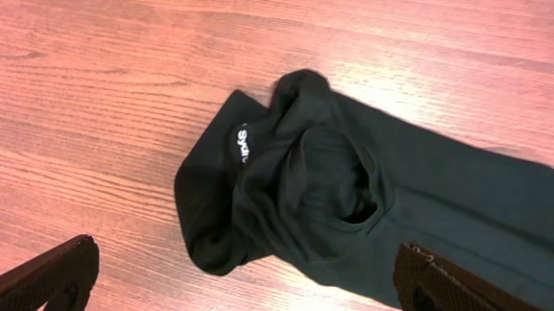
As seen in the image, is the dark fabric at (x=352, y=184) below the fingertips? no
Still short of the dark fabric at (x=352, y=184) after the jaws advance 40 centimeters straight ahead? no
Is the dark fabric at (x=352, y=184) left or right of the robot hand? right
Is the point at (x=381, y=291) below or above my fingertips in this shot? below
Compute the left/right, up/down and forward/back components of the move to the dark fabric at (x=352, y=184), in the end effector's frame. 10.5 centimeters to the right / 10.3 centimeters down / 19.2 centimeters forward
